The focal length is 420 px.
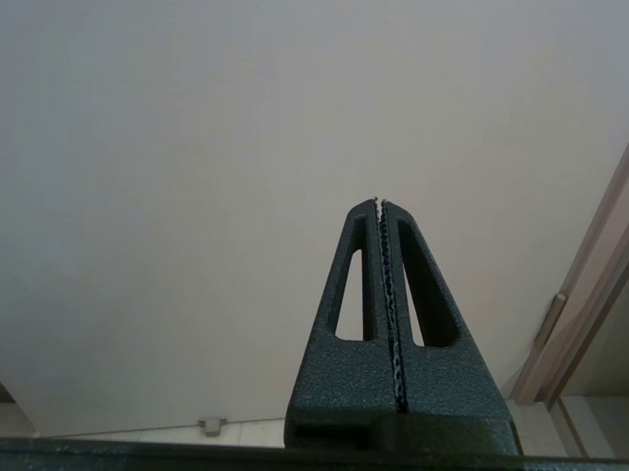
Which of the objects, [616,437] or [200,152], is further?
[616,437]

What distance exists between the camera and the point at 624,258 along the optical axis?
1.851 ft

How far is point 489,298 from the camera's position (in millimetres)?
641

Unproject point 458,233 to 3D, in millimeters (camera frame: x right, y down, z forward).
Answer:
(193, -2, 560)

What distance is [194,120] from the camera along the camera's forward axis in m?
0.460

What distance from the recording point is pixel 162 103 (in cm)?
45.0

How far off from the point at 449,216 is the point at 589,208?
0.186m

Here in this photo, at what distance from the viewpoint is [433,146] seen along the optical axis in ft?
1.577

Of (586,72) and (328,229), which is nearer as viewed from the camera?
(586,72)

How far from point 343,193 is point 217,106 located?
0.173 m

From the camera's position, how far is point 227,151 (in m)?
0.483

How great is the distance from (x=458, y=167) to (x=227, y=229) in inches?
11.67

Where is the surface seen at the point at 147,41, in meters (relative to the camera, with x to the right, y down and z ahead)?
(-0.159, -0.186, 0.413)

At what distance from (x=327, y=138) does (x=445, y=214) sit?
0.612 ft

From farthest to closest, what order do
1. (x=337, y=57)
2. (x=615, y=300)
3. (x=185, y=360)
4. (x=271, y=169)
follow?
(x=185, y=360) → (x=615, y=300) → (x=271, y=169) → (x=337, y=57)

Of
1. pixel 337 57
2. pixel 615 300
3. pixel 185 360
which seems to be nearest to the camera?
pixel 337 57

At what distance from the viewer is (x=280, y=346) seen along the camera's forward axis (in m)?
0.691

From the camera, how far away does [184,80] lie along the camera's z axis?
436 millimetres

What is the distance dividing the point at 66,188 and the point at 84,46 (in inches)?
6.77

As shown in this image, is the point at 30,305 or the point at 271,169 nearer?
the point at 271,169

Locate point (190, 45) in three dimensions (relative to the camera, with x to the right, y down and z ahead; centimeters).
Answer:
(-11.9, -18.4, 41.5)

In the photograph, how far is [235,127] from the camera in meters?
0.466

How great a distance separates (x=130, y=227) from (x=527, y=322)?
617 mm
